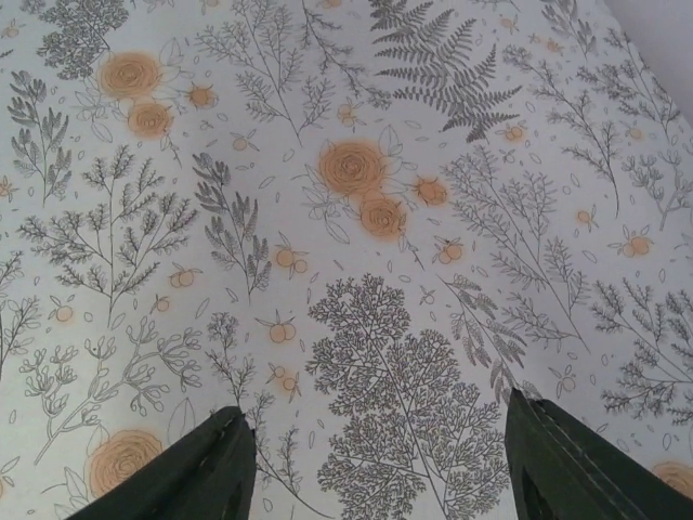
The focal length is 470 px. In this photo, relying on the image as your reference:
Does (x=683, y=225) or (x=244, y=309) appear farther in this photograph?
(x=683, y=225)

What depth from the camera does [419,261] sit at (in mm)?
296

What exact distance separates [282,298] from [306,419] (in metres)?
0.072

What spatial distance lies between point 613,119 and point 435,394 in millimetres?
250

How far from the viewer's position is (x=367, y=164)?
0.320m

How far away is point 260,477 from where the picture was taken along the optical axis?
25.1 centimetres

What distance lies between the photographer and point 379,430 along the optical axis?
10.22 inches

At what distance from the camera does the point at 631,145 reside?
33.2 cm

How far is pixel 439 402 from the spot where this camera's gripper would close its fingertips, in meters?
0.183

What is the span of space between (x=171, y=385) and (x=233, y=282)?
0.067m

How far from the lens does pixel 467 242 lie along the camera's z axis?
301 millimetres

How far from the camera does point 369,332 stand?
27.9cm

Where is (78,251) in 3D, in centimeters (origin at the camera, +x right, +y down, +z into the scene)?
(-16.2, -0.5, 29.3)

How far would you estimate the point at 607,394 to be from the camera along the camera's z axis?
0.268 metres

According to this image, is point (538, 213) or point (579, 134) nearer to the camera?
point (538, 213)

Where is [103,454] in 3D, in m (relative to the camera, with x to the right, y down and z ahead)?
(-0.129, 0.103, 0.254)

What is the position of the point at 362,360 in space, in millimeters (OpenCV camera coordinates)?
(10, 59, 273)

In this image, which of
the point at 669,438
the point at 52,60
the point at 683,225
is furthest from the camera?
the point at 52,60

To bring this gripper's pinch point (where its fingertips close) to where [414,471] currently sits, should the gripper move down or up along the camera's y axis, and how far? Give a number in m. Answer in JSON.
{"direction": "down", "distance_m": 0.082}

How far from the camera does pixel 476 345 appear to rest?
0.278 metres

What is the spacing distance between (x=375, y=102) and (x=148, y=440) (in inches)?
10.24

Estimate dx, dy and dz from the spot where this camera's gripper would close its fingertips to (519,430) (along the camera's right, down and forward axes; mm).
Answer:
(25, -1, -6)

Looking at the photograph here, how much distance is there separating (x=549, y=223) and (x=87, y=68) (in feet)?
1.118

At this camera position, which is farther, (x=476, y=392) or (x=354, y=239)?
(x=354, y=239)

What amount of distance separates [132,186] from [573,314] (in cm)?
29.4

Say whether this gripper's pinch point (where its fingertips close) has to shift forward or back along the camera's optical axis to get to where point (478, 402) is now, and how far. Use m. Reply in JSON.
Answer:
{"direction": "forward", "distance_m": 0.171}

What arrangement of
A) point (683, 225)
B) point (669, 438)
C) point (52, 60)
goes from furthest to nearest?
point (52, 60) → point (683, 225) → point (669, 438)
